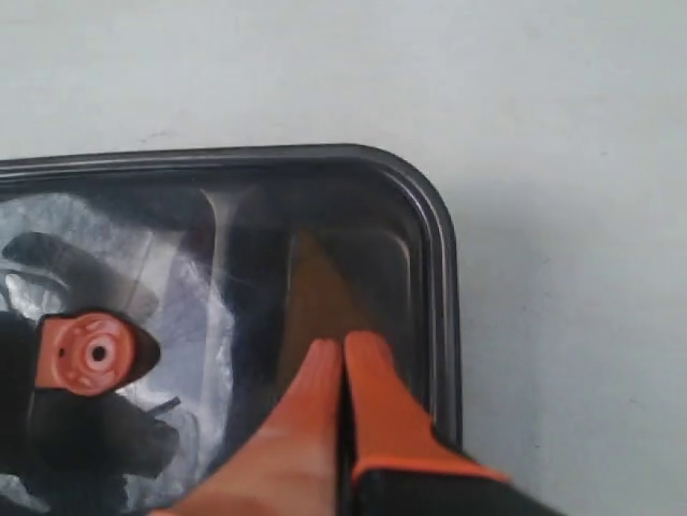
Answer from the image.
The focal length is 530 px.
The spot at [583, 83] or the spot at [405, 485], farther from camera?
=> the spot at [583, 83]
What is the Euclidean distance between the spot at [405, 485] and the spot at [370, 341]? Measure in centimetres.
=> 5.0 centimetres
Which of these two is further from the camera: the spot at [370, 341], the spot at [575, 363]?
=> the spot at [575, 363]
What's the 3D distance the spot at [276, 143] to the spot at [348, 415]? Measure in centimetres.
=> 19.0 centimetres
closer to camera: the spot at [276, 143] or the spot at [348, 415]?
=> the spot at [348, 415]
